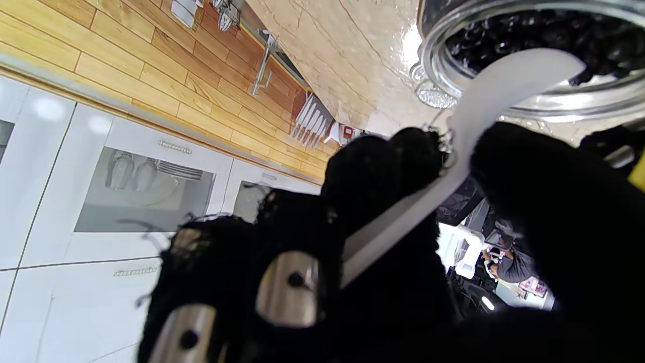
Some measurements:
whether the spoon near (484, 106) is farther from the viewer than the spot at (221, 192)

no

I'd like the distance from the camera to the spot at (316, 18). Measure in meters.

roughly 0.341m

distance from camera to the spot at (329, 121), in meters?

roughly 0.960m

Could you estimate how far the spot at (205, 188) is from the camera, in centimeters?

roughly 55.2cm

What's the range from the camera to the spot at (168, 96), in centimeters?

roughly 43.5cm

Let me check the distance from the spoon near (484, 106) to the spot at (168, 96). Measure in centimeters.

roughly 46.9cm

